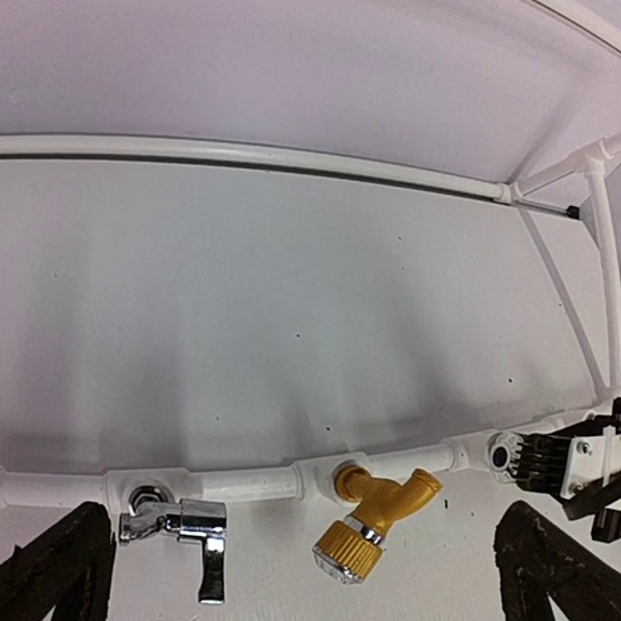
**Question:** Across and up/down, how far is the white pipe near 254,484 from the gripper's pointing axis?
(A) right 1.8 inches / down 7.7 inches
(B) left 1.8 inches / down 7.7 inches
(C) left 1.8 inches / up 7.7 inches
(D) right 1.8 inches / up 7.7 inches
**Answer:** (B)

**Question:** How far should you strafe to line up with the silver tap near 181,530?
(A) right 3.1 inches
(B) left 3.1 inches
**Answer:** (B)

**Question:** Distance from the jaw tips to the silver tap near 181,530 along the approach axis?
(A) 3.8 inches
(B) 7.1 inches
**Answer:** (A)

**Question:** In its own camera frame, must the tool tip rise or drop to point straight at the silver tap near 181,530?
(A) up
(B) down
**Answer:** (B)

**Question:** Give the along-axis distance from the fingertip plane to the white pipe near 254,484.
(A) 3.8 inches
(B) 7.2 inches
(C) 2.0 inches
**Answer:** (B)

